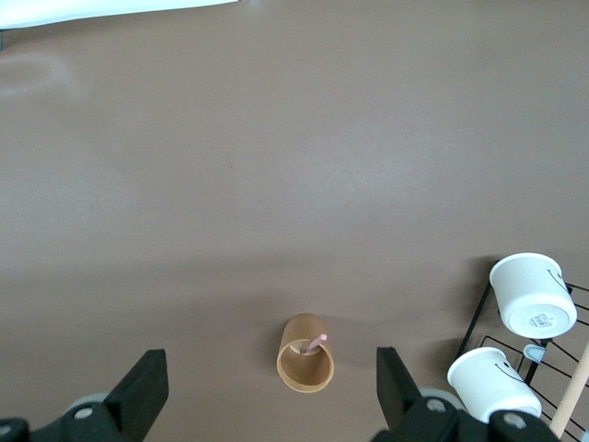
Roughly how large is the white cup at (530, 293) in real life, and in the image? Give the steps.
True span ≈ 12.0 cm
Endpoints: (516, 254), (547, 337)
Span in the image = √((547 - 516)² + (337 - 254)²) = 89 px
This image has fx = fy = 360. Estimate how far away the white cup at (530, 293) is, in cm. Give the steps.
Depth = focal length · true span / span in the image = 360 · 12.0 / 89 = 48.5 cm
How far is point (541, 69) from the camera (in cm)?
58.7
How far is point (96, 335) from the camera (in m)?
0.64
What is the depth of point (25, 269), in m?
0.64
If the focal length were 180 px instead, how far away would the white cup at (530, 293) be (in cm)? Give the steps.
Depth = focal length · true span / span in the image = 180 · 12.0 / 89 = 24.3 cm
